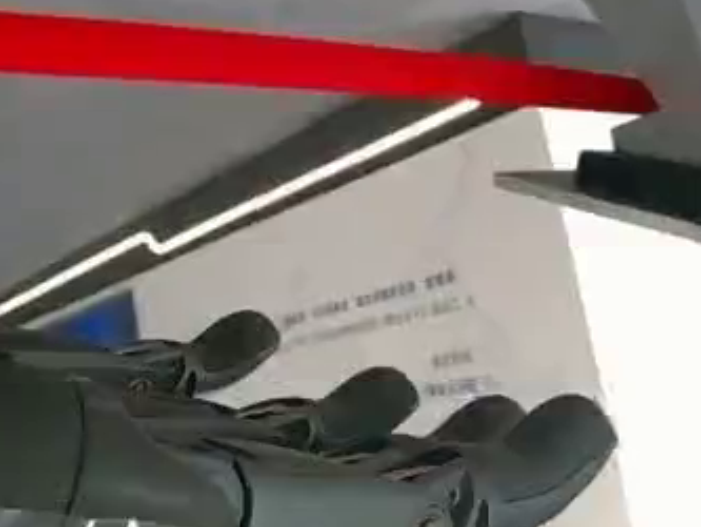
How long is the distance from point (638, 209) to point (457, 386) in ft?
6.871

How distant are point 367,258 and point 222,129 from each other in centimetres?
82.5

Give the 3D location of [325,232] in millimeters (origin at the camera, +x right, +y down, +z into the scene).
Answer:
(-91, -119, 3412)

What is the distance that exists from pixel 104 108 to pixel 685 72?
2.465 meters

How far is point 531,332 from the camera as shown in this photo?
2.763 metres

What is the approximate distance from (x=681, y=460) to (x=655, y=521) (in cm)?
21.8

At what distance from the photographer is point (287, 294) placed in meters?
3.539

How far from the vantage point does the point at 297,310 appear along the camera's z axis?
11.470ft

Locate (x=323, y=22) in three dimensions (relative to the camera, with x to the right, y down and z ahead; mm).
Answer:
(-82, -739, 2738)

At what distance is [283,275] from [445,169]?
86.9cm

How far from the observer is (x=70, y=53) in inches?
27.21

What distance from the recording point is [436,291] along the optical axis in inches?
119.31

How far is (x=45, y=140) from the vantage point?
3.308 m

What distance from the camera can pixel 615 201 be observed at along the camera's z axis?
0.984 m

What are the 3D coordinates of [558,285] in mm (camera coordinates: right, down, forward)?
(619, 62, 2701)

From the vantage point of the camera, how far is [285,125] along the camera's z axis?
3668 mm

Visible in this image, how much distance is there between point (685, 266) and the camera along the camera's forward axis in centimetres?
294.3
